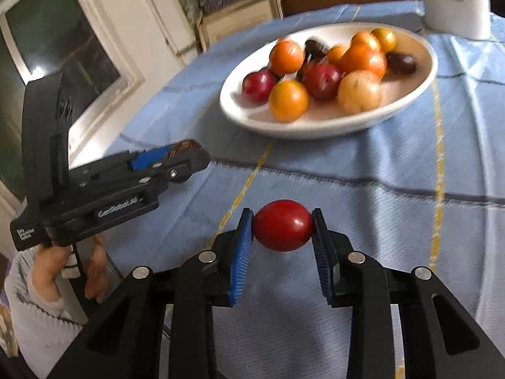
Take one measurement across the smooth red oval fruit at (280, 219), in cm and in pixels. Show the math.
Physical size ≈ 2.7 cm
Edge pixels: (276, 200), (288, 251)
Size in the image = √((288 − 276)² + (251 − 200)²) = 52 px
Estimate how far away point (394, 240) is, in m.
0.120
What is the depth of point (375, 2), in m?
0.865
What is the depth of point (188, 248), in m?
0.168
